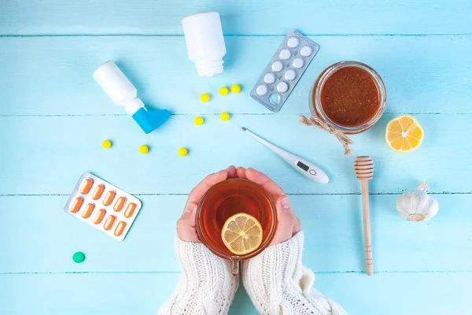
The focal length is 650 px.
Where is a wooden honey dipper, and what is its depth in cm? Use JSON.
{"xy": [365, 176], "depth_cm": 80.6}
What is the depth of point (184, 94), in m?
0.835
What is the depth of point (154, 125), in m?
0.819
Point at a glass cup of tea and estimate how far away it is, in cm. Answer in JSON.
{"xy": [230, 206], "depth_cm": 75.1}
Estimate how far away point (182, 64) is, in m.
0.835
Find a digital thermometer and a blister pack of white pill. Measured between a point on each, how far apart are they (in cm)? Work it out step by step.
Digital thermometer: pixel (294, 161), depth ≈ 82.0 cm
Blister pack of white pill: pixel (284, 71), depth ≈ 83.0 cm
Gap across the image ≈ 11.5 cm
Depth gap = 83.0 - 82.0 = 1.0 cm
Total distance = √(gap across the image² + depth gap²) = √(11.5² + 1.0²) = 11.5 cm
